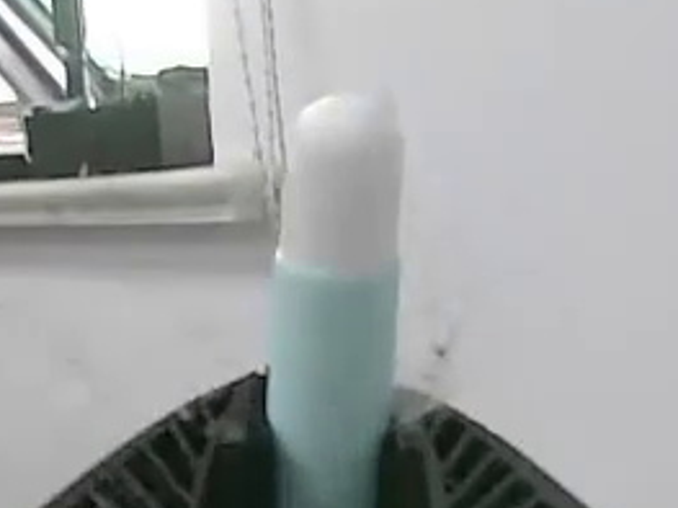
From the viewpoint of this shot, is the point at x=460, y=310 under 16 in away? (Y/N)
N
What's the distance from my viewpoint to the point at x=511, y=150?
I'd estimate 543 mm.
